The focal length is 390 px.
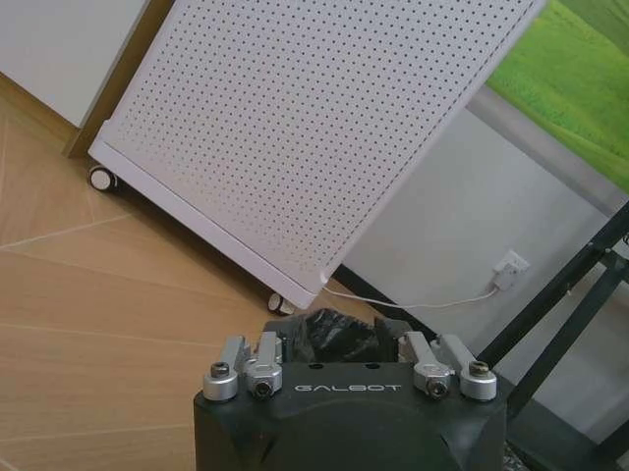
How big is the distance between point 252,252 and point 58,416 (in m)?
0.459

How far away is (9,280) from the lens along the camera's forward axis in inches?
19.20

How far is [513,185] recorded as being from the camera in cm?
122.4

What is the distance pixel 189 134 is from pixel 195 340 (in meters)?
0.401

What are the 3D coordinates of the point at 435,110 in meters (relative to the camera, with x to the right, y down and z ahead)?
(0.220, -0.241, 0.710)

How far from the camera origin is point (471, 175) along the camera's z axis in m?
1.231

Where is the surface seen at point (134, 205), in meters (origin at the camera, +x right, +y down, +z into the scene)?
(-0.411, -0.080, 0.869)

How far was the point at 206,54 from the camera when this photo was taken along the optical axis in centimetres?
72.8

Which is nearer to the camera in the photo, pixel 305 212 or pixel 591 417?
pixel 305 212

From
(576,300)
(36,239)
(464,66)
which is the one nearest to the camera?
(36,239)

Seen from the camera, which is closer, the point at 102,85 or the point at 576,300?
the point at 102,85

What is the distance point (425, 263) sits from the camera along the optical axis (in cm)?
130.8

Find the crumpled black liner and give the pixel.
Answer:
(334,336)

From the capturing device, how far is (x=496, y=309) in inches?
51.66

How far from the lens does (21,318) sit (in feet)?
1.486

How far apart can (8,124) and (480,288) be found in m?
1.363

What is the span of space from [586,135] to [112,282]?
52.48 inches

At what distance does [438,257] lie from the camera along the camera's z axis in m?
1.299
